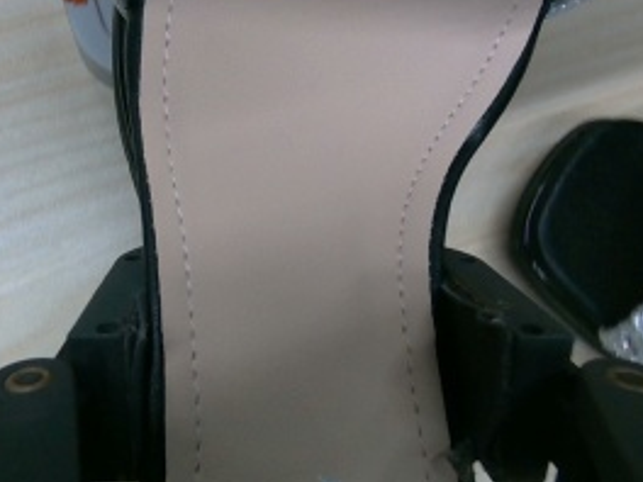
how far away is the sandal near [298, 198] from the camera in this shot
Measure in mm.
The depth is 83mm.
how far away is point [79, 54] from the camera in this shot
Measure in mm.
The depth is 167mm.
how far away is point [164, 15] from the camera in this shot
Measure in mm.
The depth is 79mm.
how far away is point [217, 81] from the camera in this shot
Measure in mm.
The depth is 81mm.
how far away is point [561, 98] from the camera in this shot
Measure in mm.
The depth is 212mm.
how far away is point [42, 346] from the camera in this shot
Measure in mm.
The depth is 151mm.
